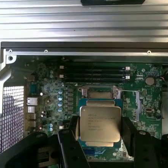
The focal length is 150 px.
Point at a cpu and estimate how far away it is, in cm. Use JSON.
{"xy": [100, 123], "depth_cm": 13.7}
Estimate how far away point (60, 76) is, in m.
0.335
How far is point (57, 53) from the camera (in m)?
0.203
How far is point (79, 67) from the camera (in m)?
0.349
